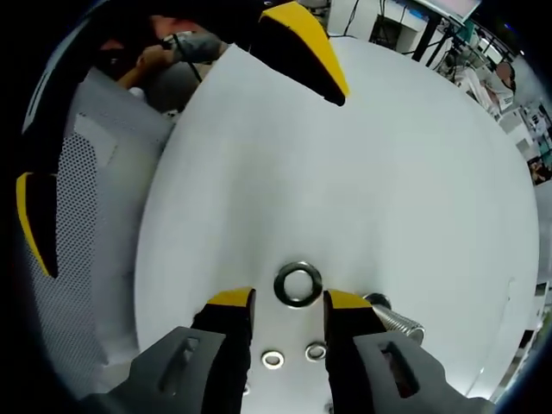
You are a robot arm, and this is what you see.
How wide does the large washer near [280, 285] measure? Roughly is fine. Roughly 4 cm.
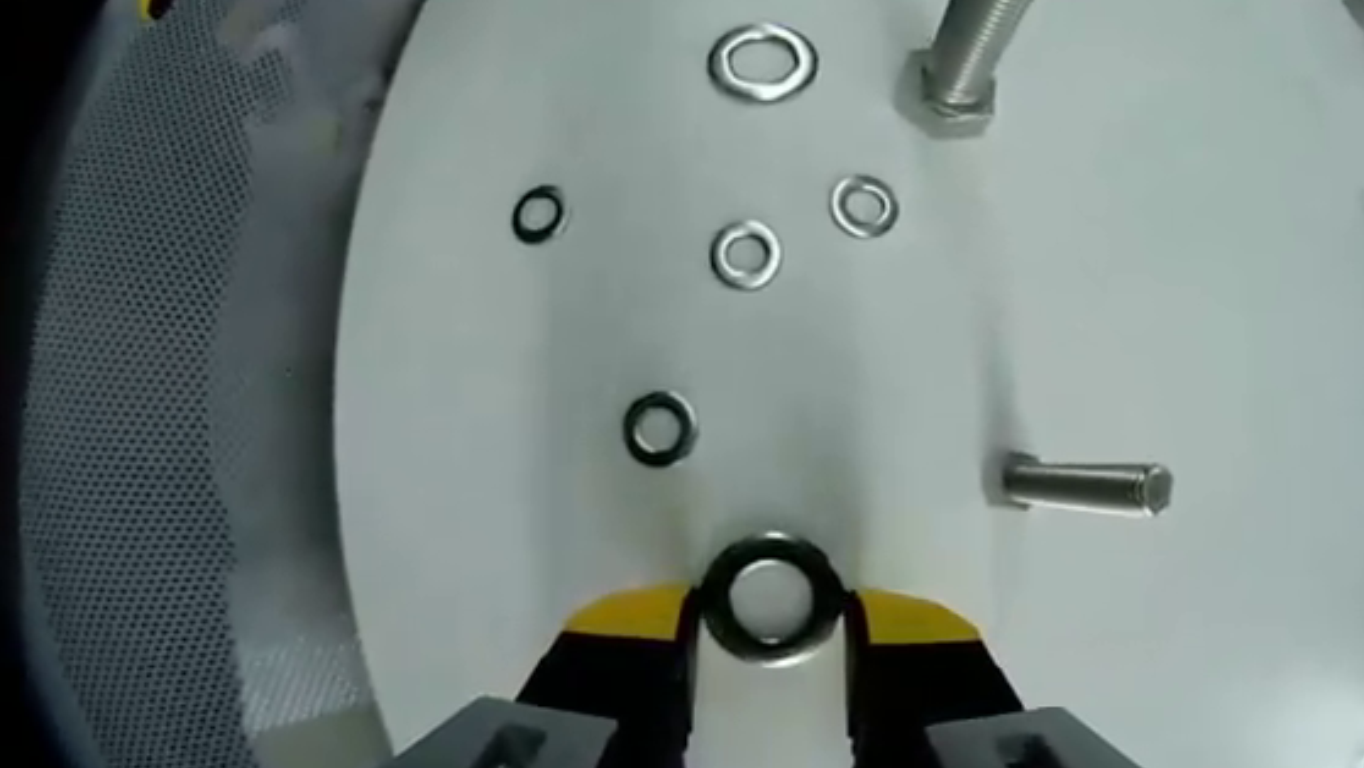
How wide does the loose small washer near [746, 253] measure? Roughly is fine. Roughly 2 cm.
